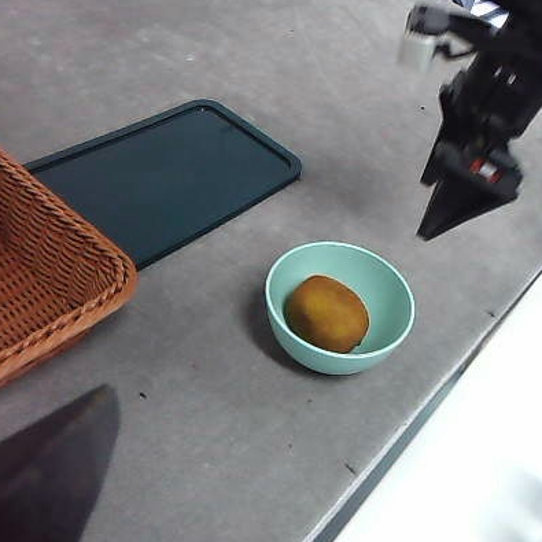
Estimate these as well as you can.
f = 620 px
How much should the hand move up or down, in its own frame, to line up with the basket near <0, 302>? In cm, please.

Shift 13 centimetres down.

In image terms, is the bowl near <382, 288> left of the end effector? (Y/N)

N.

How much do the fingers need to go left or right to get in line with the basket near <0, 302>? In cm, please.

Close to 26 centimetres to the left.

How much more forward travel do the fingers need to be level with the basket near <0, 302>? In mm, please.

Roughly 319 millimetres.

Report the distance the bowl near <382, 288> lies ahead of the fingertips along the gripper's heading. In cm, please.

The bowl near <382, 288>: 38 centimetres.

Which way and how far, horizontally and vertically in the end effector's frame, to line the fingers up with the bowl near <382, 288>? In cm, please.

Go 3 centimetres to the right and 15 centimetres down.

